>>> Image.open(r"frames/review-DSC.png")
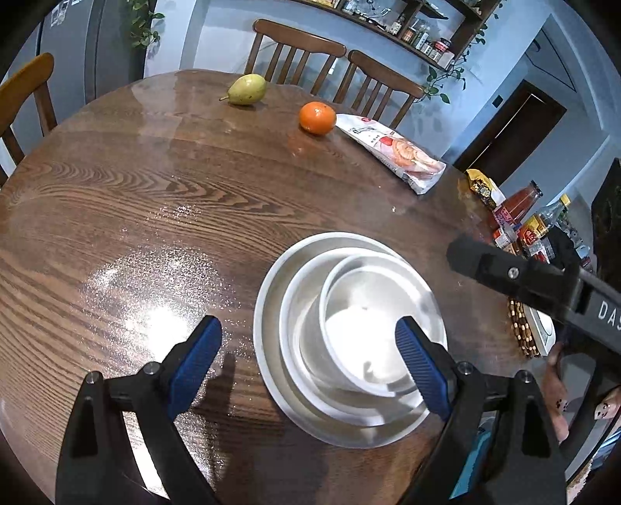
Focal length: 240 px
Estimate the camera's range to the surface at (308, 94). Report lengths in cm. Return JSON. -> {"result_cm": 45.1}
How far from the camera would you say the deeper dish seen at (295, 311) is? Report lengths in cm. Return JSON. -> {"result_cm": 12.5}
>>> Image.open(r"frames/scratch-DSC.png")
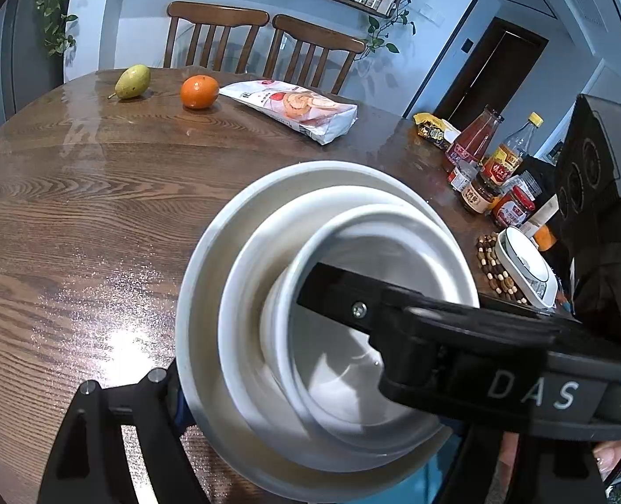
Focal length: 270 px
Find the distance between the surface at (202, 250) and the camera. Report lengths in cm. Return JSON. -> {"result_cm": 8.1}
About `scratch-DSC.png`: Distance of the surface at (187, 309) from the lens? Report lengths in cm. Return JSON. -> {"result_cm": 7.7}
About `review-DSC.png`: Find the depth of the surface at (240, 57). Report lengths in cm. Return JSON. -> {"result_cm": 88.1}
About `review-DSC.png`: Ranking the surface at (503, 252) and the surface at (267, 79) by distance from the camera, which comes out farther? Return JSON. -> {"result": "surface at (267, 79)"}
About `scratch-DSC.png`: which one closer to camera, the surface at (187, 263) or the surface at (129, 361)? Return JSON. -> {"result": "surface at (129, 361)"}
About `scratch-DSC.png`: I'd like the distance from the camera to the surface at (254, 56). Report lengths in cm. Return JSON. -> {"result_cm": 100.6}
